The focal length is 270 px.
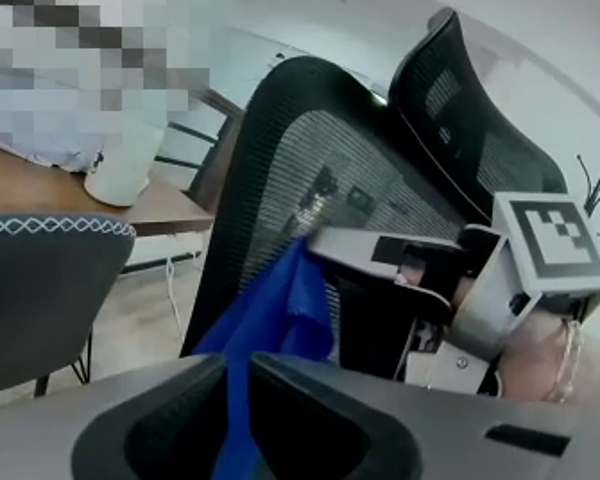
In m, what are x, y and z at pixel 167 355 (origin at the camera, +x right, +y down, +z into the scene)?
(-0.568, 0.530, 1.061)

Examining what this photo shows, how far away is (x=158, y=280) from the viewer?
138.7 centimetres

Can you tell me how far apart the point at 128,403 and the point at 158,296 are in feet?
4.737

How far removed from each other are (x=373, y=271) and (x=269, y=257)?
8.3cm

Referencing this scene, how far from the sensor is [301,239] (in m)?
0.214

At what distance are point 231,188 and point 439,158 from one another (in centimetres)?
22.1

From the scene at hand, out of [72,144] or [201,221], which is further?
[201,221]

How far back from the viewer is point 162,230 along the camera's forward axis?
15.32 inches

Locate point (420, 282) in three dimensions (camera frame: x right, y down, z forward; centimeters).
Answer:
(7.3, 2.5, 16.3)

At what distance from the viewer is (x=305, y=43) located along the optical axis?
3.234 meters

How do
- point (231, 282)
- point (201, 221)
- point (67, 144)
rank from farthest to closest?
point (201, 221) → point (67, 144) → point (231, 282)

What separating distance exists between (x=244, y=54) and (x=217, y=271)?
168.44 inches

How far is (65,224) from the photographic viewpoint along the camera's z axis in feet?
0.453

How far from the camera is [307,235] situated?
0.721 feet

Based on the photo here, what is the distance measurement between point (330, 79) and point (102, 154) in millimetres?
303

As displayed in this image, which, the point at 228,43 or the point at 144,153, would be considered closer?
the point at 144,153

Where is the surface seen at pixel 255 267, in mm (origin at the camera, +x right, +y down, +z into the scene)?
(-35, 22, 211)

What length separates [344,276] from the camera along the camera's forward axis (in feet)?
0.649

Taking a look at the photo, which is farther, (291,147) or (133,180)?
(133,180)

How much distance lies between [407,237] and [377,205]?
0.099 m

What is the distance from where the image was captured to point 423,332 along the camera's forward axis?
18.0 cm

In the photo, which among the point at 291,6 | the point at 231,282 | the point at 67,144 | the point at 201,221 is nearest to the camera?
the point at 231,282

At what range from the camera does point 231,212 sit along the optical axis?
19.3 centimetres
